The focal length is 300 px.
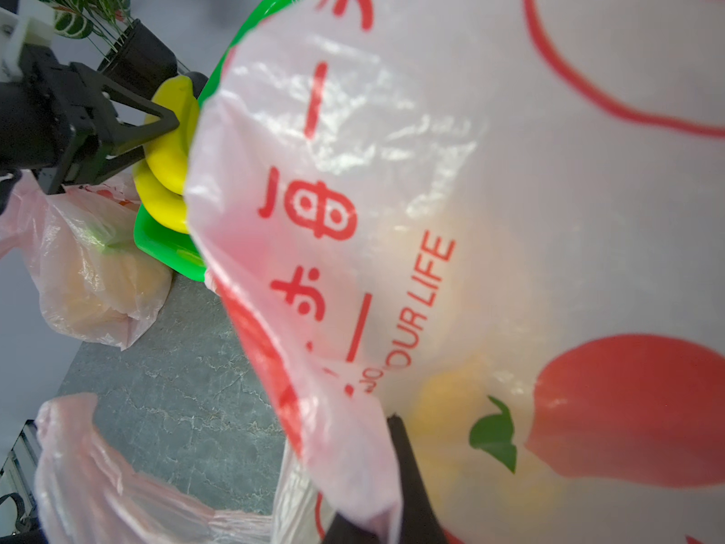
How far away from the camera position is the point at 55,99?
22.0 centimetres

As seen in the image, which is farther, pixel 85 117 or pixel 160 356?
pixel 160 356

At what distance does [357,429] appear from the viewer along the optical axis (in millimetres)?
75

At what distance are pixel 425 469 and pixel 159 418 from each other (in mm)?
382

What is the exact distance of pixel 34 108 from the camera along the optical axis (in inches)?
8.69

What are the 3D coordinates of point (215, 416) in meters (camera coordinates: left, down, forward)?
(0.155, 0.142, 0.336)

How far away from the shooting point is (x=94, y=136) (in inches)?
9.36

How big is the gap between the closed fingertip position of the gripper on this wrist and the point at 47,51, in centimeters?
33.2

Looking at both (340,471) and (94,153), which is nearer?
(340,471)

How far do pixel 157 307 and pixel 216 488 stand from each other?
283 millimetres

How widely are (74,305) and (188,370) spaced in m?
0.188

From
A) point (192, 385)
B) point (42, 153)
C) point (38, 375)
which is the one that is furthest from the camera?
point (38, 375)

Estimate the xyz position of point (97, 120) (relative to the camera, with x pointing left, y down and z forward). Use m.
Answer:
(0.198, -0.106, 0.239)

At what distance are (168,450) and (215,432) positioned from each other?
0.078 m

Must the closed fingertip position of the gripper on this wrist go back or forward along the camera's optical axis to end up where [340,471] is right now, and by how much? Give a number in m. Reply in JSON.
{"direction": "back", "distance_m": 0.028}

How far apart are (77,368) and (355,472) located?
717mm

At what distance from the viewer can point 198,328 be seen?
1.339ft

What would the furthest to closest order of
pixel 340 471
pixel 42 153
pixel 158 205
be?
pixel 158 205, pixel 42 153, pixel 340 471

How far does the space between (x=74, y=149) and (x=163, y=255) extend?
4.45 inches

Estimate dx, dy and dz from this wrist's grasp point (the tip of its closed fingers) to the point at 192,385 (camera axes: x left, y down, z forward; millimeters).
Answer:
(205, 75, 279)

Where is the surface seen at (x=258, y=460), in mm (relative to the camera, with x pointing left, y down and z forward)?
(93, 158, 285)

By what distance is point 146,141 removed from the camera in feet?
0.922

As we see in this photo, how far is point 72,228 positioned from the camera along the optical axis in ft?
1.225

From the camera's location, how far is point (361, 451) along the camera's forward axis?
7.1 centimetres

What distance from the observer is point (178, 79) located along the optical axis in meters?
0.340

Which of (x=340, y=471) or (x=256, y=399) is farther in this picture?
(x=256, y=399)

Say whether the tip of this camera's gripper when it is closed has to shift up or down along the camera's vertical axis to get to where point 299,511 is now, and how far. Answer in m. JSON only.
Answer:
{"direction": "down", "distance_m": 0.029}
